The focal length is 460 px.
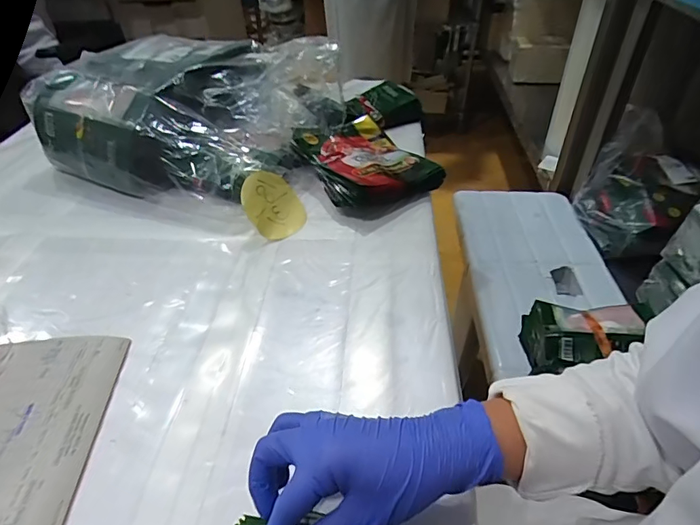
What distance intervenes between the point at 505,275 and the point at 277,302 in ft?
1.84

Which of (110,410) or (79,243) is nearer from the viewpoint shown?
(110,410)

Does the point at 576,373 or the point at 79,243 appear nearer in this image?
the point at 576,373

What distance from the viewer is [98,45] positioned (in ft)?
6.69

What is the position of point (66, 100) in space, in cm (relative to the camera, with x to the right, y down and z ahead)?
(-42.3, -24.2, 68.3)

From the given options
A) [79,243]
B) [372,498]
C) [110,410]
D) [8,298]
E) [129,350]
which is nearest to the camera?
[372,498]

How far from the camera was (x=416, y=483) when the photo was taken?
0.907 feet

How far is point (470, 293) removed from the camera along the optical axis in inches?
39.73

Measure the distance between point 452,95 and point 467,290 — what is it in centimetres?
186.3

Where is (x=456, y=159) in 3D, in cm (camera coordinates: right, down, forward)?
(51.7, -50.1, 222.7)

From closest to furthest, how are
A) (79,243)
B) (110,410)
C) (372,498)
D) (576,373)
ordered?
(372,498) < (576,373) < (110,410) < (79,243)

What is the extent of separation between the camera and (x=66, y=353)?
17.53 inches

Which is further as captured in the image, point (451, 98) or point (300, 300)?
point (451, 98)

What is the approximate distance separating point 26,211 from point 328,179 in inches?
17.05

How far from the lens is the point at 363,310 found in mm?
494

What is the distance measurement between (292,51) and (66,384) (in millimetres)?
635

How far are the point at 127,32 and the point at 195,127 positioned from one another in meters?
1.82

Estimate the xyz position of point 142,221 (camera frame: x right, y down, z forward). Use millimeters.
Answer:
(-289, -57, 638)

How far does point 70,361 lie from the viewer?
0.44 meters

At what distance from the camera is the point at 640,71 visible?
1098mm

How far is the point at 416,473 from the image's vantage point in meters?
0.28

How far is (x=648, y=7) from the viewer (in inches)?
33.78

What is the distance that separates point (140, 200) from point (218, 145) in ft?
0.51
